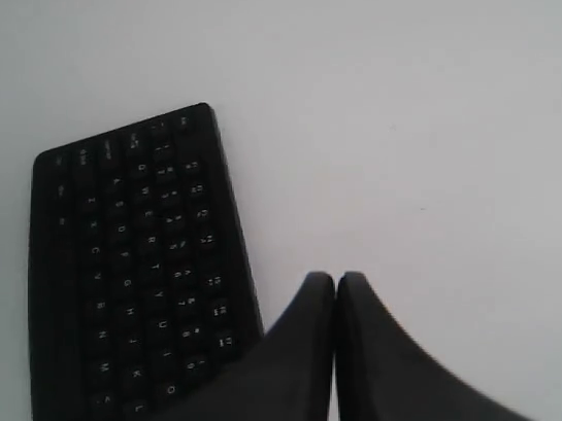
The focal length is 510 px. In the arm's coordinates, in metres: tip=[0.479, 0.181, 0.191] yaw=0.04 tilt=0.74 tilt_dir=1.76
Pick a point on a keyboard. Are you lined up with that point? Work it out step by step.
Keyboard: at (142, 307)
Spot straight below the gripper: (366, 369)
Gap right in the picture ~ -0.135 m
Gap up in the picture ~ 0.034 m
Picture right, in the arm's axes = (cos(yaw), sin(yaw)) = (cos(0.04), sin(0.04)) = (0.999, 0.040)
Picture up, in the arm's axes = (-sin(yaw), cos(yaw)) = (-0.040, 0.999)
Move = gap right * picture right + gap up * picture up = -0.135 * (0.999, 0.040) + 0.034 * (-0.040, 0.999) = (-0.136, 0.029) m
Target = tip + move = (0.479, 0.181) + (-0.136, 0.029) = (0.343, 0.210) m
Length of the move = sqrt((-0.136)**2 + 0.029**2) = 0.139 m
Lined up (within 0.02 m)? 0.139 >= 0.02, so no
